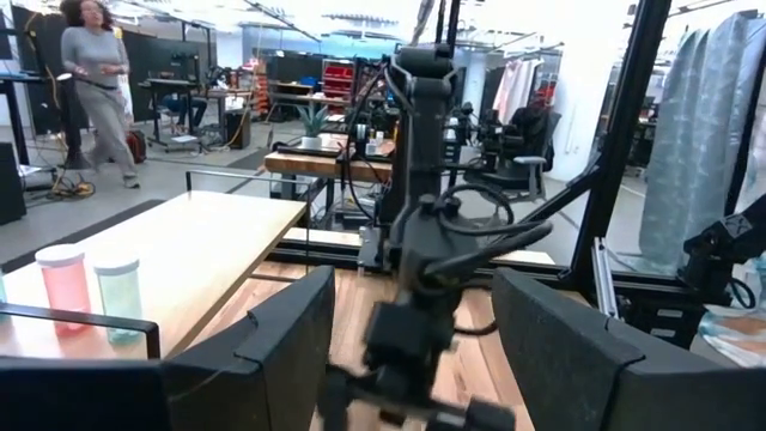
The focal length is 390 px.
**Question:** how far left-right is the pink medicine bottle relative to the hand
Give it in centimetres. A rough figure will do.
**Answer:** 23 cm left

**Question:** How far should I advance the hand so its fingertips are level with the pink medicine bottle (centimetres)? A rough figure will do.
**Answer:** Approximately 14 cm

